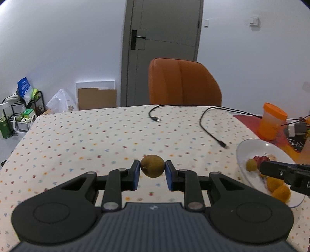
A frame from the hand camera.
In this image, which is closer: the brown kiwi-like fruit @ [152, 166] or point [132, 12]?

The brown kiwi-like fruit @ [152, 166].

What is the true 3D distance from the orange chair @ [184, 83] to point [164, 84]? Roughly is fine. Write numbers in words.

One hundred seventy-one millimetres.

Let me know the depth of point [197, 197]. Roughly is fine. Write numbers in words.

Sixty-six millimetres.

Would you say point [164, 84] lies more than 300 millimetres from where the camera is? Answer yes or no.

Yes.

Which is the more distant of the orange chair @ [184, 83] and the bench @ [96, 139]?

The orange chair.

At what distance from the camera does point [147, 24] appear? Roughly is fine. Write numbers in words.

One thousand two hundred forty-seven millimetres.

